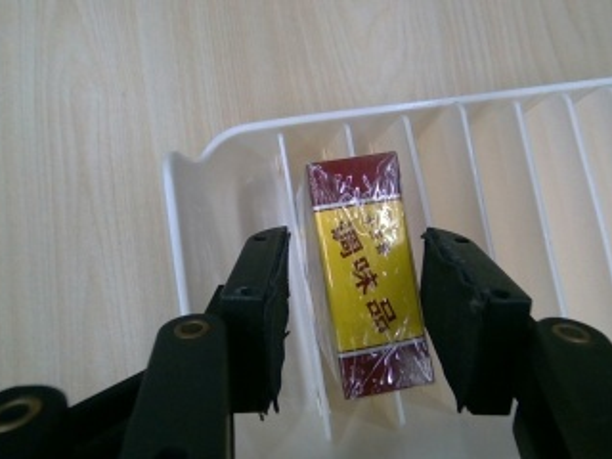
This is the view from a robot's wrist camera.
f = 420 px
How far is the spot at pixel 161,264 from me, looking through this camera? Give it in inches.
8.7 in
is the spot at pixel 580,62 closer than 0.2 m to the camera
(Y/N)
N
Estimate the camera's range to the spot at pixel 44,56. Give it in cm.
22.8 cm
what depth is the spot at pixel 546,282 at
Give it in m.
0.232 m
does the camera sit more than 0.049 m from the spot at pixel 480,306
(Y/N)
Y
